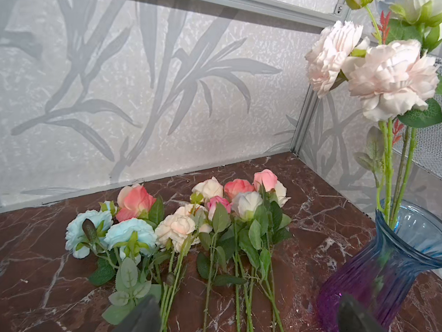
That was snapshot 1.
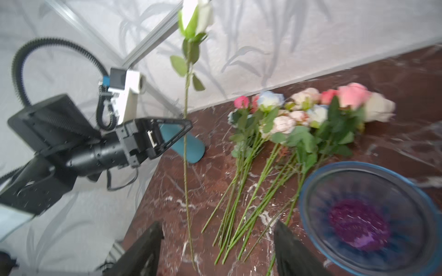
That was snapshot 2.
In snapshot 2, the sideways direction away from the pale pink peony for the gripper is left.
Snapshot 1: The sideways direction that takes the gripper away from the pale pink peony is left.
